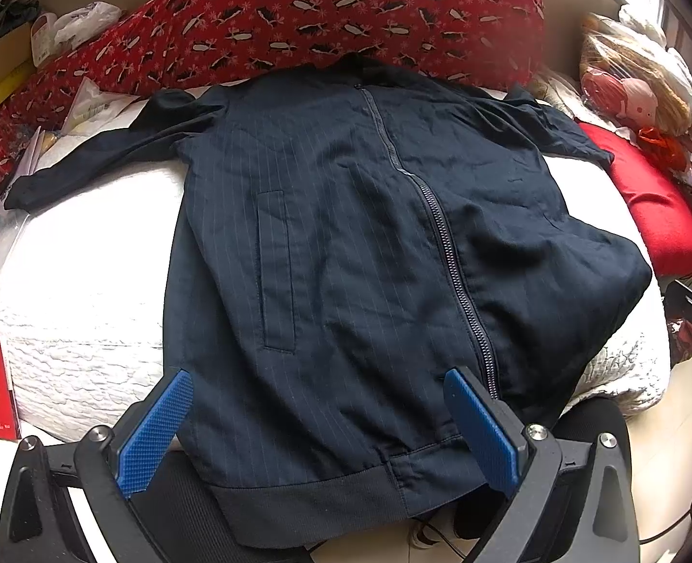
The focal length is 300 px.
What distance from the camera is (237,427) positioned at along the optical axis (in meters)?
0.187

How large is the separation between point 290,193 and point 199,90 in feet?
1.199

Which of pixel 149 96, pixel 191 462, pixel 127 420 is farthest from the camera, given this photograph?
pixel 149 96

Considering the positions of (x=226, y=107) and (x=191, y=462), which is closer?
(x=191, y=462)

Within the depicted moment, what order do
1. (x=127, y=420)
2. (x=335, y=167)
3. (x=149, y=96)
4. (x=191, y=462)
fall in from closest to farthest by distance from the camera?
1. (x=127, y=420)
2. (x=191, y=462)
3. (x=335, y=167)
4. (x=149, y=96)

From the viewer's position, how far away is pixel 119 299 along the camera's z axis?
239mm

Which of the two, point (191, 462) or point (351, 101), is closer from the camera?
point (191, 462)

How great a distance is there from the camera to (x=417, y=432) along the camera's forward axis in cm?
18.8

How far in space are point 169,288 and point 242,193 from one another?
0.114 metres

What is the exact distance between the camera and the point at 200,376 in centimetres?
19.9

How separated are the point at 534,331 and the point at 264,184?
27.7 cm

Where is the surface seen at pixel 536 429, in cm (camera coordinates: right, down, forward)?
(5.7, 4.2, 6.6)

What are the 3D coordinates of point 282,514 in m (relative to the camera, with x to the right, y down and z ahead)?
(-0.041, 0.164, 0.158)

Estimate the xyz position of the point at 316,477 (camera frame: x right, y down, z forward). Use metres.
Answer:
(-0.019, 0.139, 0.177)

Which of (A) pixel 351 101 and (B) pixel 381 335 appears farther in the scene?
(A) pixel 351 101

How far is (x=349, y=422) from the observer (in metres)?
0.192

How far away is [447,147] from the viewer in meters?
0.314

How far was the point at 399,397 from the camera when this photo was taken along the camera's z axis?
0.198 metres

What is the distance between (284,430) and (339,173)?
0.235 meters

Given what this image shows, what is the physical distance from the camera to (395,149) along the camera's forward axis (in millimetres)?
304

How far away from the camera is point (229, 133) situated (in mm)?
317

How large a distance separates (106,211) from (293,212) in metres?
0.271

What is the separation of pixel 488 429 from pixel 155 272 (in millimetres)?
299
